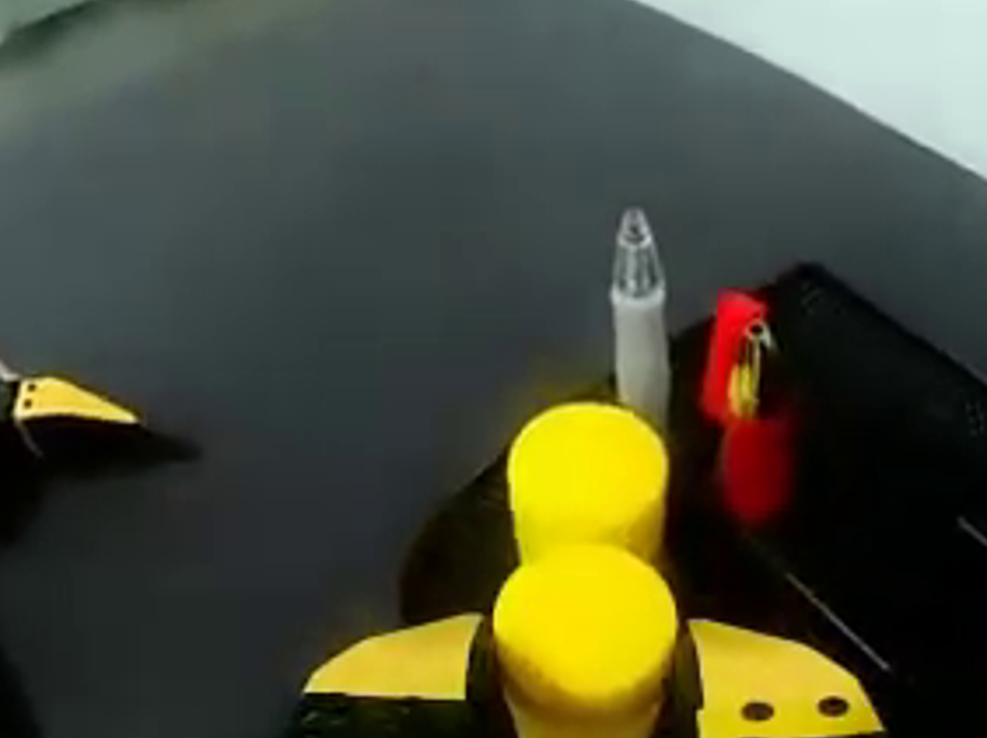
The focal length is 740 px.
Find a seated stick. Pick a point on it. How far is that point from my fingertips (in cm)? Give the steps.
Where the fingertips would meet: at (658, 589), depth ~ 12.8 cm
Seated stick: at (589, 480), depth ~ 13.2 cm
Forward = object depth - fingertip depth = 13.2 - 12.8 = 0.4 cm
Right of the fingertips ~ -1.3 cm
Down from the fingertips ~ -2.0 cm
Straight-line distance = sqrt(forward**2 + right**2 + down**2) = sqrt(0.4**2 + (-1.3)**2 + (-2.0)**2) = 2.4 cm
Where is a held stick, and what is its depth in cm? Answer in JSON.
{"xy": [586, 680], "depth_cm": 9.9}
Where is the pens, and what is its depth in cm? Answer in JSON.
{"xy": [740, 393], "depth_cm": 12.8}
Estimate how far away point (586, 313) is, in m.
0.338
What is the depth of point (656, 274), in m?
0.150
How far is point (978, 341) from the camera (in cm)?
31.2
